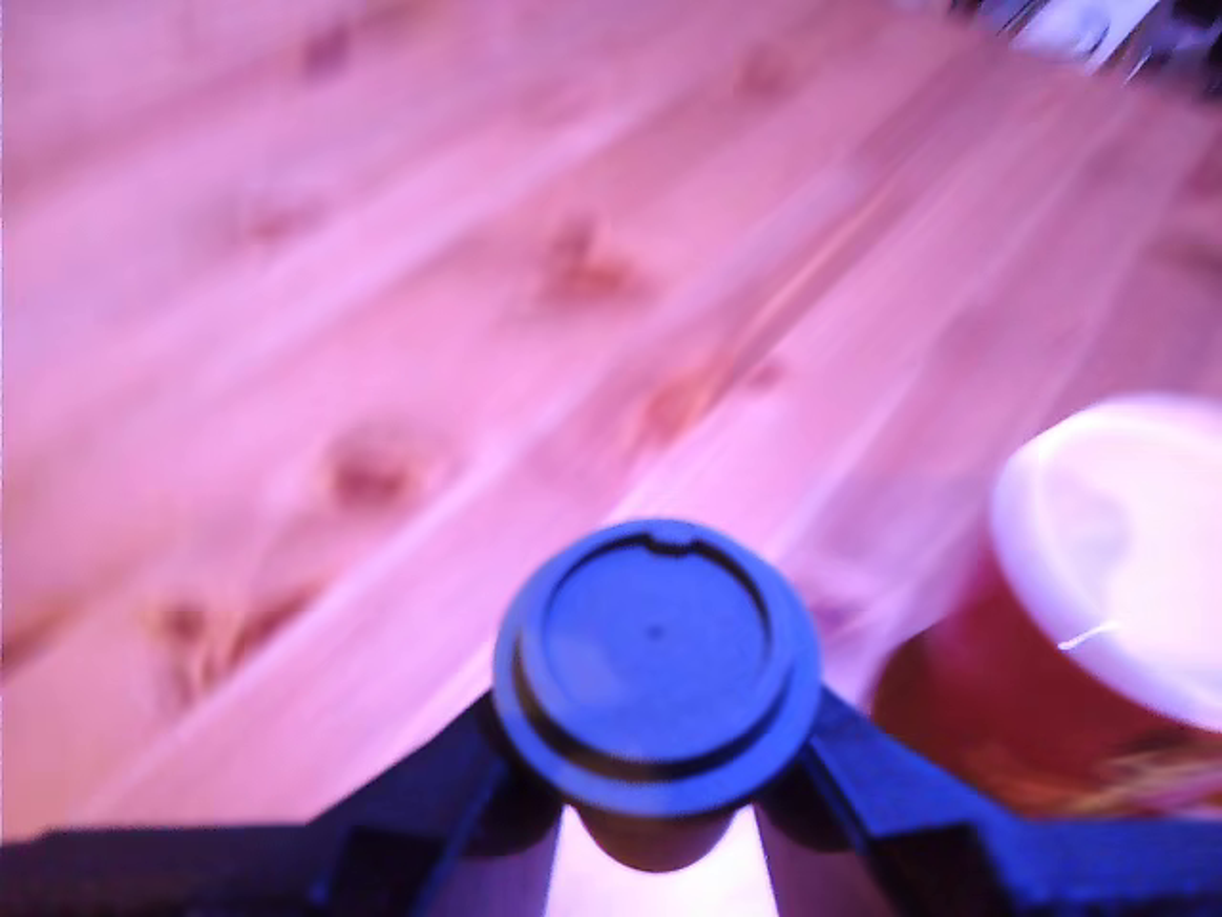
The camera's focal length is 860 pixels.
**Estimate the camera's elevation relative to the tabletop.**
approx. 23.2 centimeters

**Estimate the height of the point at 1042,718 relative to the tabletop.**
approx. 5.1 centimeters

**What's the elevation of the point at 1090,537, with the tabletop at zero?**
approx. 8.2 centimeters

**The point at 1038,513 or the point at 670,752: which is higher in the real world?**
the point at 670,752

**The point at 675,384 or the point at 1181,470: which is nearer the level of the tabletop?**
the point at 675,384

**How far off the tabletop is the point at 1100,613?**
approx. 8.4 centimeters

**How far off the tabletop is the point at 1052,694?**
approx. 6.1 centimeters

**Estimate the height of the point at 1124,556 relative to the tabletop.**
approx. 8.2 centimeters

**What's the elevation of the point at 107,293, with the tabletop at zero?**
approx. 0.0 centimeters

